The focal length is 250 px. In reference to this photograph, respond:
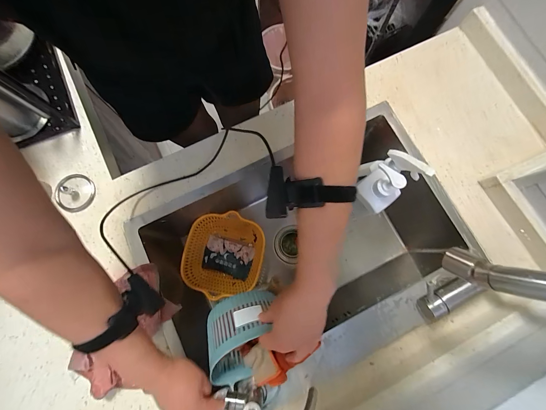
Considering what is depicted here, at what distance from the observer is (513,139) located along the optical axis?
0.57 meters

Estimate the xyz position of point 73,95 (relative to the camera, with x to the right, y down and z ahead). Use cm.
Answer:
(-45.0, -24.7, 56.0)

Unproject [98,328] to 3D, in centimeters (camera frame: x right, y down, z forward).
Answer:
(-21.5, 15.2, 30.5)

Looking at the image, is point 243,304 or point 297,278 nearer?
point 297,278

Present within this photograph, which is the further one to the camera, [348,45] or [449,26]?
[449,26]

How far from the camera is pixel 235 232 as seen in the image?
712 millimetres

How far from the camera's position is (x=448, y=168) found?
54.7 cm

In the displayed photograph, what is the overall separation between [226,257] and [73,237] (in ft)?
1.36

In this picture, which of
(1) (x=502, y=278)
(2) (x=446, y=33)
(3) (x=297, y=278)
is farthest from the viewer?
(2) (x=446, y=33)

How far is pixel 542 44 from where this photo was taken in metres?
0.55

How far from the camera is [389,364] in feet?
1.51

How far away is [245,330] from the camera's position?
0.41m

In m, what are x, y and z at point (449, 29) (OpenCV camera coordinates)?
(0.437, -0.435, 0.615)

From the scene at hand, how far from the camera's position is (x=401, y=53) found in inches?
23.21

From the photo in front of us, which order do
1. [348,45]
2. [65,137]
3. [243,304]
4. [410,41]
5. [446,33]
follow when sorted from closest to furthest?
[348,45] → [243,304] → [65,137] → [446,33] → [410,41]

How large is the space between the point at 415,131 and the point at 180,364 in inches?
25.53

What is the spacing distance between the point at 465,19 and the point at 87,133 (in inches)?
36.05

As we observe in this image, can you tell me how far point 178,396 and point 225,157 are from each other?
1.407 feet

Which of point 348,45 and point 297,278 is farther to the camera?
point 297,278

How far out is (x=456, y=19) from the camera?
0.61 meters

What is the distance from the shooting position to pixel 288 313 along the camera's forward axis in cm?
34.0

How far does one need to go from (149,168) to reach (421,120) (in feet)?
2.04

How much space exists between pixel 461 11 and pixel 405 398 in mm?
833
